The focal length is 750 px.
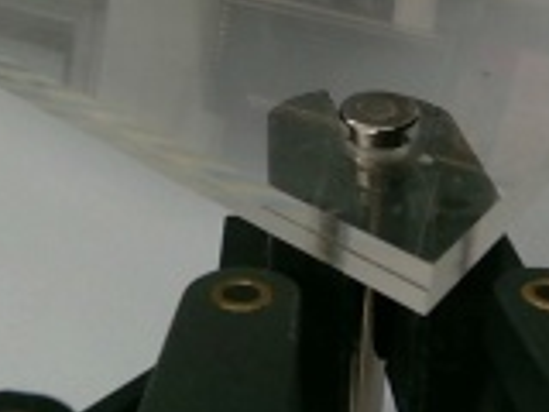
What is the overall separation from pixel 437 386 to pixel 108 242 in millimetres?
119

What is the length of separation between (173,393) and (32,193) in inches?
6.02

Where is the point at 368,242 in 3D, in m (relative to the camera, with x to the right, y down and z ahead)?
(0.009, 0.003, 0.068)

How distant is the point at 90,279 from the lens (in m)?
0.18

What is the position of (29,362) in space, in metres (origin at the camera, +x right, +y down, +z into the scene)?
(-0.053, 0.033, 0.166)

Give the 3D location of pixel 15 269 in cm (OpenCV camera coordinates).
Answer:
(-6.3, 1.5, 18.4)

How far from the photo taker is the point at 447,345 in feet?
0.25

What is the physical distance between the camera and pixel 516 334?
66mm

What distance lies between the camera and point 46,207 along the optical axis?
195 millimetres

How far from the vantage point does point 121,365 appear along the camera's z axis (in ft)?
0.53

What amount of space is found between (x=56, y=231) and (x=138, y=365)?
0.156 feet

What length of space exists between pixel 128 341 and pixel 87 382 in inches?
0.45

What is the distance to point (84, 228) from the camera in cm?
18.7

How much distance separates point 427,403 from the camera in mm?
80

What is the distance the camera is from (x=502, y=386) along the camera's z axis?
7.2 cm

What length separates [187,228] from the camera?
0.18 meters
